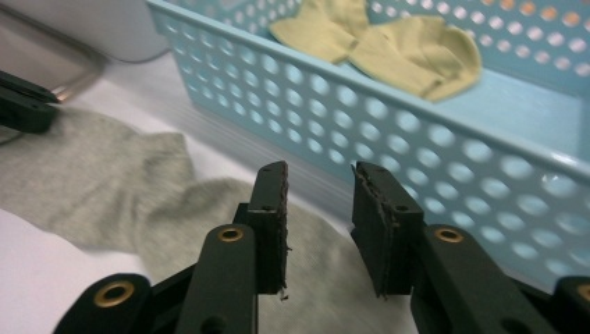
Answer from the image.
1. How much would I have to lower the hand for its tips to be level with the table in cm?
Roughly 6.9 cm
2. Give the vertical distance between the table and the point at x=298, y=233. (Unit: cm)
Roughly 0.0 cm
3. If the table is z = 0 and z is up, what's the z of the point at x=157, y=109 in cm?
Roughly 0.0 cm
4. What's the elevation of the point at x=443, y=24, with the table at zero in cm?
Roughly 2.7 cm
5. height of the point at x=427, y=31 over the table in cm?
Roughly 2.3 cm
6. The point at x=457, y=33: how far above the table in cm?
Roughly 2.7 cm
